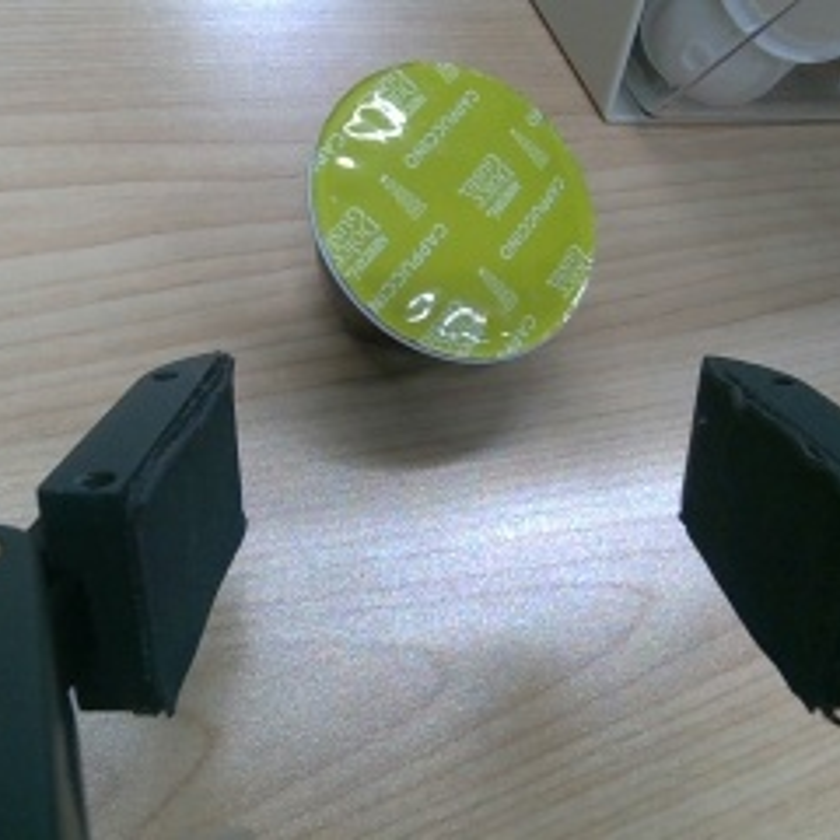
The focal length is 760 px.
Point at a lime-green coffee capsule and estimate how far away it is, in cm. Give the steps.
Position in the image: (456, 225)
Edges: (363, 81), (537, 343)
Span in pixels = √((537 − 363)² + (343 − 81)²) = 315 px
Actual span ≈ 5.3 cm
Distance = focal length × actual span / span in pixels = 760 × 5.3 / 315 = 12.8 cm
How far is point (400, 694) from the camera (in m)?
0.12
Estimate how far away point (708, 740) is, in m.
0.12
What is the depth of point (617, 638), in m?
0.13
